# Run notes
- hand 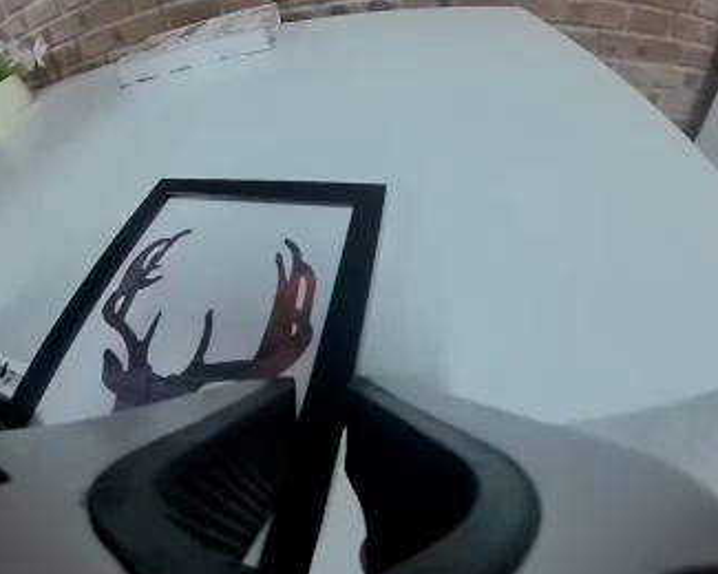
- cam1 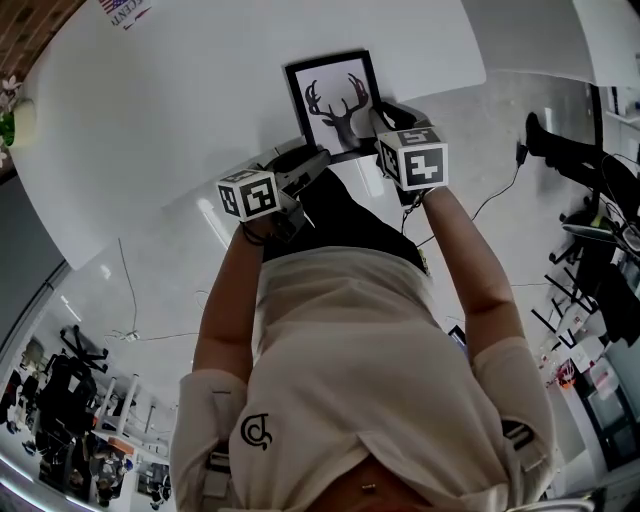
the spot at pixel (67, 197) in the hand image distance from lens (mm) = 231
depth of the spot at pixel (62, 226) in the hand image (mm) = 209
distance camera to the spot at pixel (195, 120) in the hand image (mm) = 281
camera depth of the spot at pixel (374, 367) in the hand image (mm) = 150
